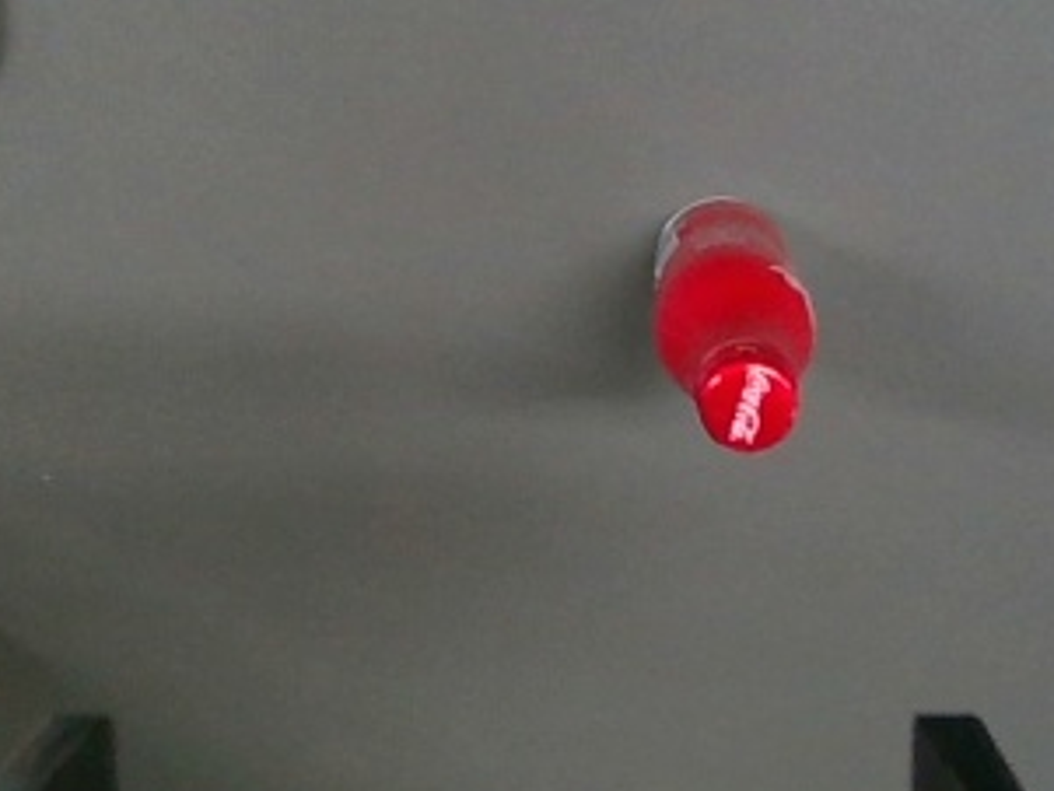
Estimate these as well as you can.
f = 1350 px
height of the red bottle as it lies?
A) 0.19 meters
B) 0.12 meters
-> A
